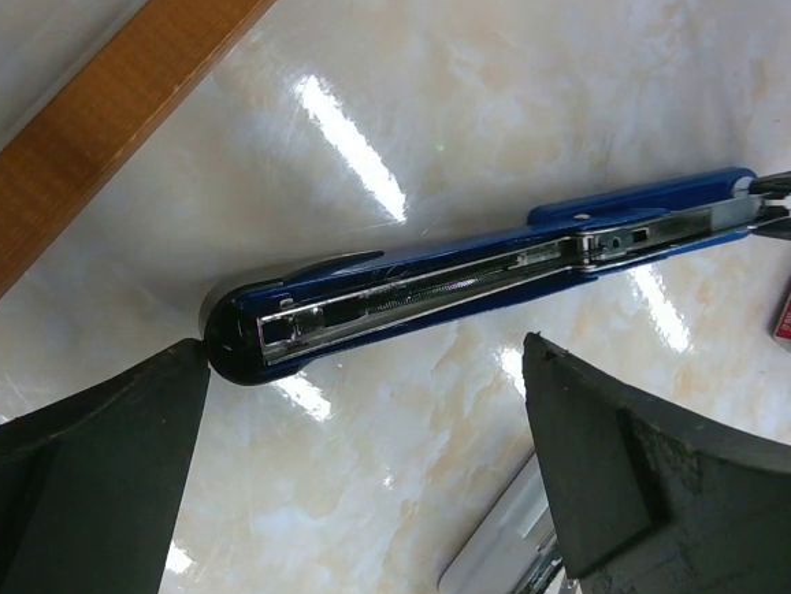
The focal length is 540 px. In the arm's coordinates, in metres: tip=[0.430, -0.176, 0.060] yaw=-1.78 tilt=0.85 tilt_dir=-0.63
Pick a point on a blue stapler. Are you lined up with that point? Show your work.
Blue stapler: pixel (268, 326)
Where the gripper would land if it went straight down: (354, 346)
Offset right in the picture ≈ -0.025 m
Offset up in the picture ≈ 0.009 m
Picture right, in the arm's axes = (cos(yaw), sin(yaw)) = (cos(-1.78), sin(-1.78)) = (-0.208, -0.978)
Picture up, in the arm's axes = (-sin(yaw), cos(yaw)) = (0.978, -0.208)
Move = offset right · picture right + offset up · picture up = -0.025 · (-0.208, -0.978) + 0.009 · (0.978, -0.208) = (0.014, 0.023) m
Goal = tip + move = (0.430, -0.176) + (0.014, 0.023) = (0.444, -0.153) m
Distance to move = √(0.014² + 0.023²) = 0.027 m
Lined up (within 0.02 m)? 0.027 ≥ 0.02, so no
